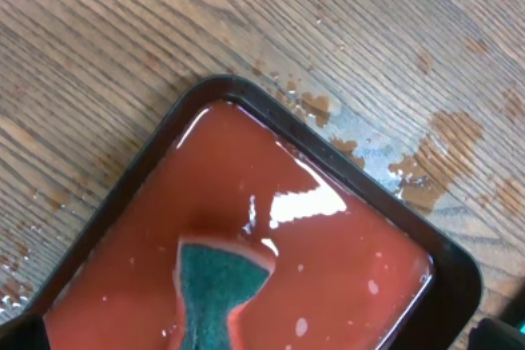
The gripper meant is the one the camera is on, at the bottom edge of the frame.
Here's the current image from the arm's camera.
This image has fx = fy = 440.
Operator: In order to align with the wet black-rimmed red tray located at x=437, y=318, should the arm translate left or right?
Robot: right
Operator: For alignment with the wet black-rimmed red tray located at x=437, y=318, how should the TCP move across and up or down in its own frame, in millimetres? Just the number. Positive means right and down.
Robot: (104, 109)
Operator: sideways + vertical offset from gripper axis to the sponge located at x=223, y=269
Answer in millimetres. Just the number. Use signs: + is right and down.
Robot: (-18, 64)
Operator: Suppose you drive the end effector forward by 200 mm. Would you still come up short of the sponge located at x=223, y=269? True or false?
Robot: false
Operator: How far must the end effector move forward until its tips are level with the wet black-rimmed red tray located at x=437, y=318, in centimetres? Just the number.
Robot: 12.1
